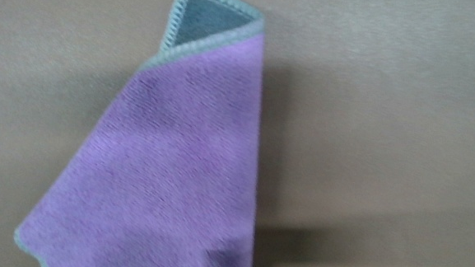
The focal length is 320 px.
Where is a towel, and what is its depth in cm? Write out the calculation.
Location: (156, 204)
Opposite edges: (91, 132), (252, 238)
Apparent size = √((252 - 91)² + (238 - 132)²) = 193 px
Physical size ≈ 10.5 cm
Depth = focal length · physical size / apparent size = 320 · 10.5 / 193 = 17.4 cm
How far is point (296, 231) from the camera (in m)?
0.186
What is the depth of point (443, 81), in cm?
15.4
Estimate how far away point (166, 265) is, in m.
0.188
